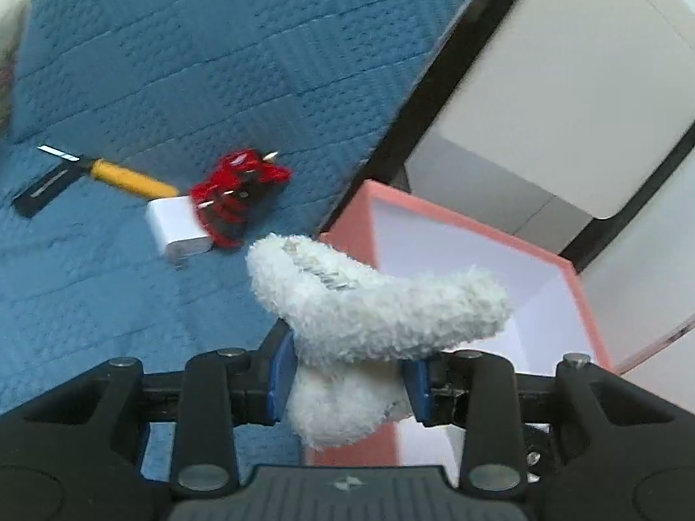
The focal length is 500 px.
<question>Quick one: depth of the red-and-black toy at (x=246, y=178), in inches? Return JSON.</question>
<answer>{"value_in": 18.6}</answer>
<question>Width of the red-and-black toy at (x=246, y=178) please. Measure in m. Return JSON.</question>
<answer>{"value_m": 0.062}</answer>
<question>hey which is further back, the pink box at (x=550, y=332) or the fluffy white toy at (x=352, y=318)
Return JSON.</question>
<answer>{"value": "pink box"}</answer>
